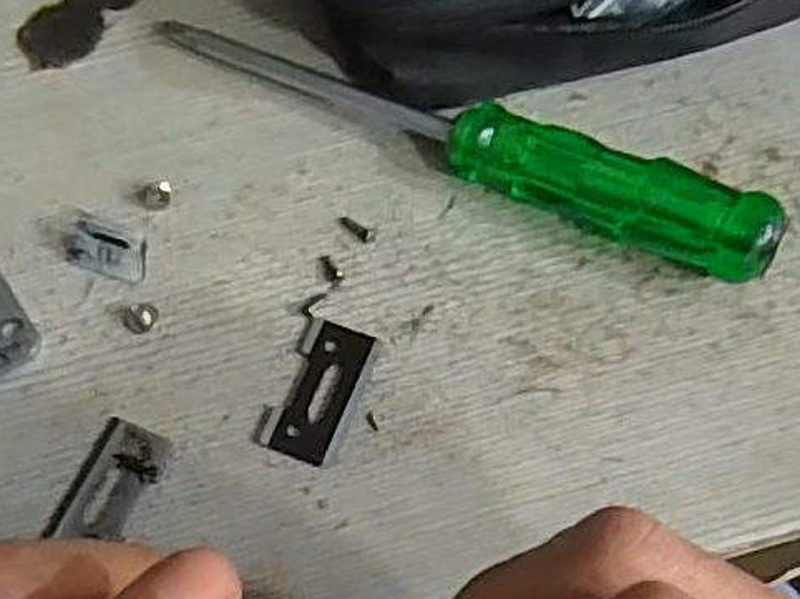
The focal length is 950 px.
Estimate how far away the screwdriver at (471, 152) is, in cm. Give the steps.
Edge pixels: (155, 30), (780, 247)
Real size across the line of sight ≈ 19.1 cm
Size in pixels = √((780 - 155)² + (247 - 30)²) = 662 px
Depth = focal length · real size / size in pixels = 950 · 19.1 / 662 = 27.4 cm
